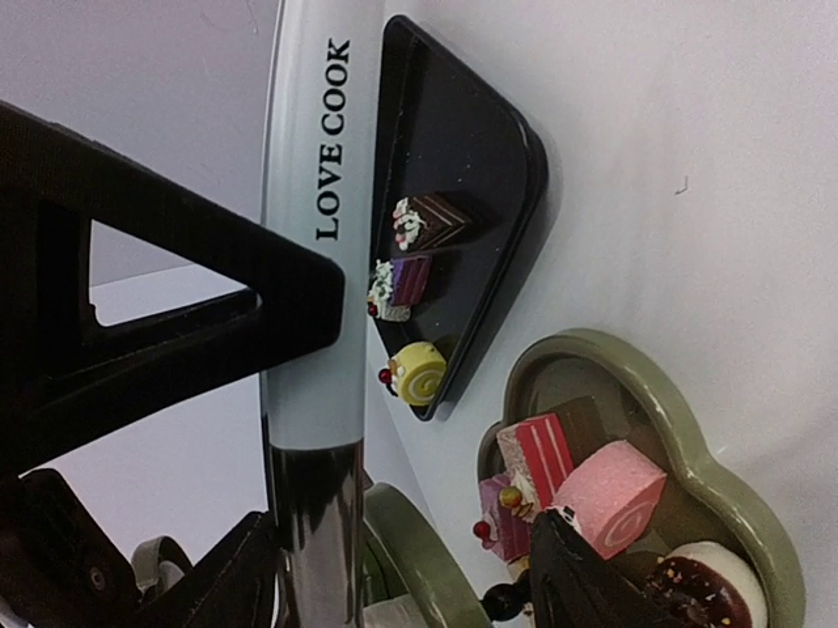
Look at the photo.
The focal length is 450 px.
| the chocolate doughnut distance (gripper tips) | 6 inches |
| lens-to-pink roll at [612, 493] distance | 7 inches |
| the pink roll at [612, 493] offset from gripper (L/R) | right: 4 inches |
